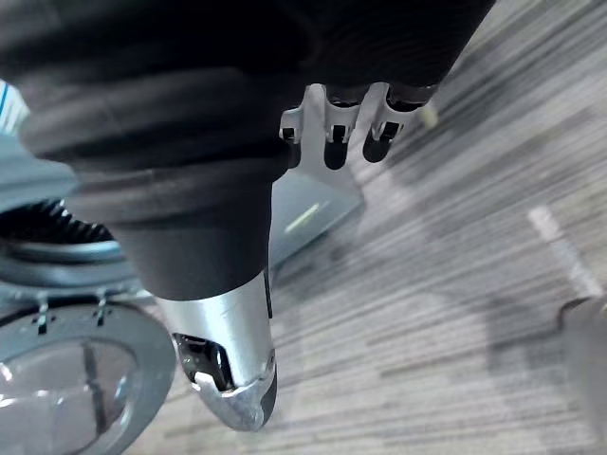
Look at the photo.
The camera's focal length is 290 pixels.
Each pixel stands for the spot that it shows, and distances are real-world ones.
What's the as-the-crow-flies distance from point (x=266, y=170) to point (x=540, y=238)?
around 581 mm
Compute the depth of point (x=456, y=297) in camera coordinates.
around 555 mm
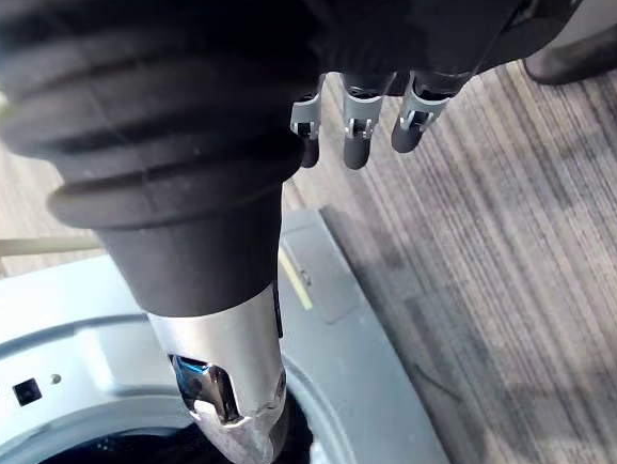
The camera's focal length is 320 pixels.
What's the as-the-crow-flies distance from point (x=507, y=205) to point (x=523, y=77)?
around 145 mm
Compute the depth of point (x=460, y=401) in camera coordinates.
around 478 mm
